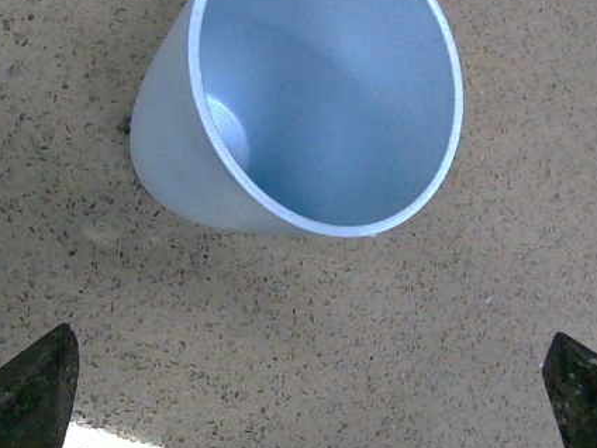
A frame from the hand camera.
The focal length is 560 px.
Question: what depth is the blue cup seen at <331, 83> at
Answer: 19.5cm

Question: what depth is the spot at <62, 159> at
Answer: 19.8cm

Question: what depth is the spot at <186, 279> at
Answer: 22.0cm

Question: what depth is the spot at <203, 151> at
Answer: 12.2cm

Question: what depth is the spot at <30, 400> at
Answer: 7.8cm

